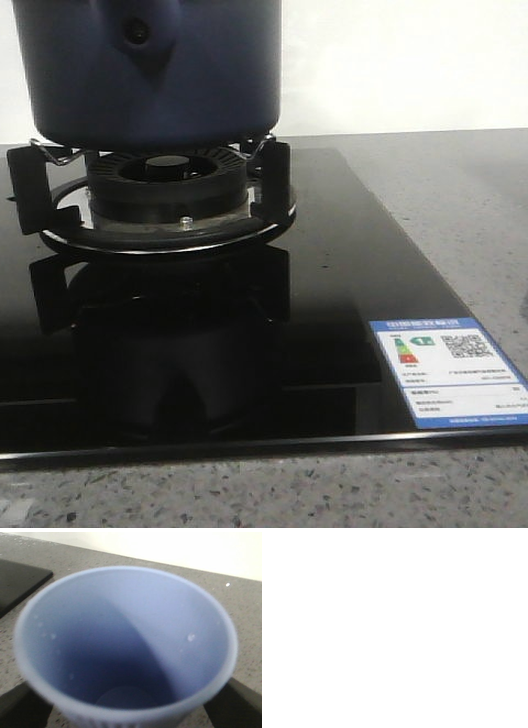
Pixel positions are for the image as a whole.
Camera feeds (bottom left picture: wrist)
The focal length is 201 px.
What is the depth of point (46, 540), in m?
0.398
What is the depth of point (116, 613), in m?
0.120
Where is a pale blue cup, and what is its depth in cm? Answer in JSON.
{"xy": [123, 642], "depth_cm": 13.4}
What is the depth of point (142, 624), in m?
0.123
